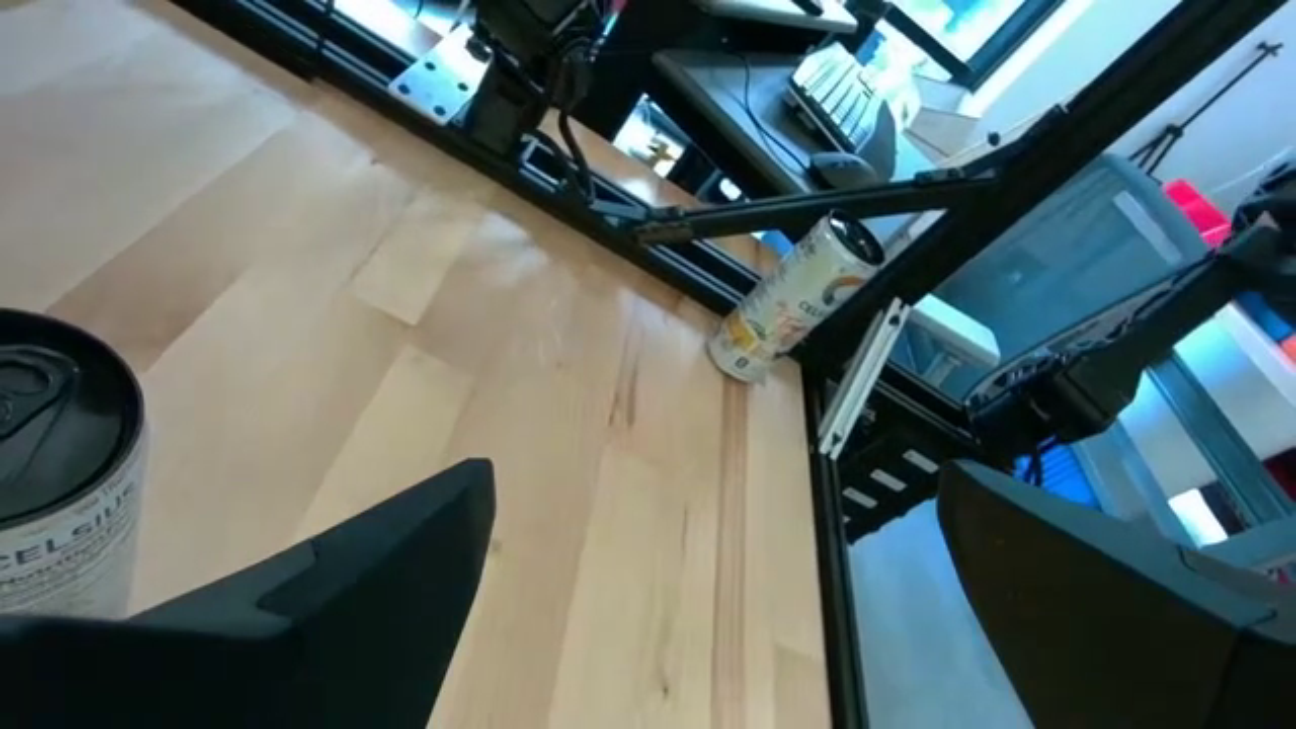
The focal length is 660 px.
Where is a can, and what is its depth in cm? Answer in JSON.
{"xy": [835, 260], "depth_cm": 46.9}
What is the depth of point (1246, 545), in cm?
176.8
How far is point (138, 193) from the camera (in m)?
0.356
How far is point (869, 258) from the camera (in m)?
0.474
